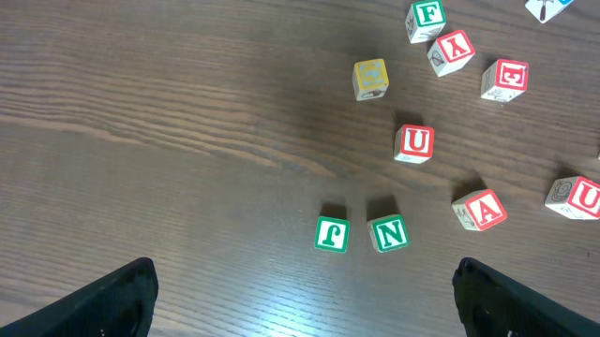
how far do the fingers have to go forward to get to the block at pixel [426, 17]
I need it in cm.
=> 28.2 centimetres
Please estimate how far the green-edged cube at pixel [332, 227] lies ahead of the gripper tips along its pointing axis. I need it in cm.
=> 16.2 centimetres
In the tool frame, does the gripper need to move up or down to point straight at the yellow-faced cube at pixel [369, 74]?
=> Up
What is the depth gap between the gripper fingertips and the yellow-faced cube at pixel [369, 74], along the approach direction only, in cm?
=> 24.8 centimetres
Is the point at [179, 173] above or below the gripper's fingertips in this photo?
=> Above
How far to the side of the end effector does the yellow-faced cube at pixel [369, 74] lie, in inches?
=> Right: 2.7 inches
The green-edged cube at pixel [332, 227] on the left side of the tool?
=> No
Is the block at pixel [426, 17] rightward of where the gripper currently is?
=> Yes
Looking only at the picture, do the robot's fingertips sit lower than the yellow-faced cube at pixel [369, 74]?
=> Yes
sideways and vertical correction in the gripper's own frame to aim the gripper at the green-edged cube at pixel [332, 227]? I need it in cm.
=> Right: 2.9 centimetres, down: 10.3 centimetres
